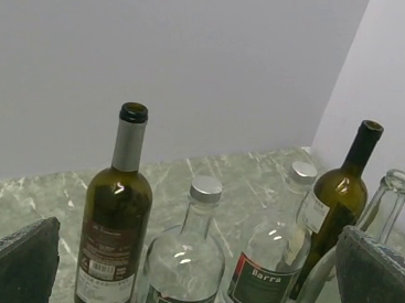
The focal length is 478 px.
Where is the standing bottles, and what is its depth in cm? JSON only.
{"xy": [113, 227], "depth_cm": 51.9}
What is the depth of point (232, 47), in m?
0.895
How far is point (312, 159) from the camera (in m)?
1.147
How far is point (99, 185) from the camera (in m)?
0.512
